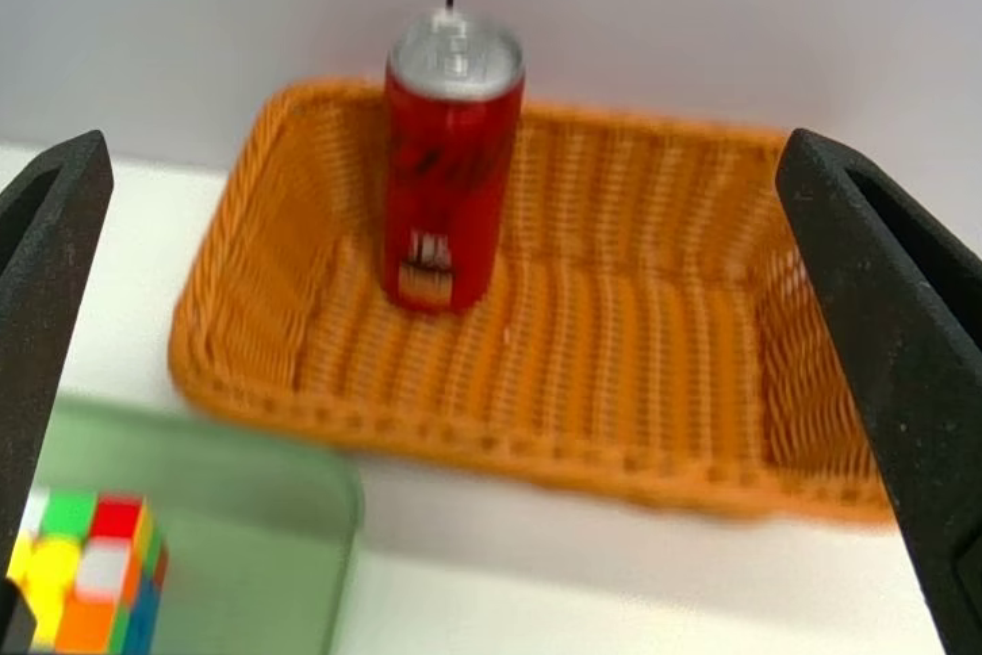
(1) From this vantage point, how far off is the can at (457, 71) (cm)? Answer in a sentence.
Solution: From the lens, the can at (457, 71) is about 34.9 cm away.
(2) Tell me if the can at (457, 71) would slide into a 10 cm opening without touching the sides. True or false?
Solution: true
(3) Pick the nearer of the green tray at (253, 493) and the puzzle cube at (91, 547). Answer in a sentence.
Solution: Looking at the green tray at (253, 493) and the puzzle cube at (91, 547), the camera sits closer to the puzzle cube.
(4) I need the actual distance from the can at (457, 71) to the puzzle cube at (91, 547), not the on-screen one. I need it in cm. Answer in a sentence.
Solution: The Euclidean distance from the can at (457, 71) to the puzzle cube at (91, 547) measures 22.8 cm.
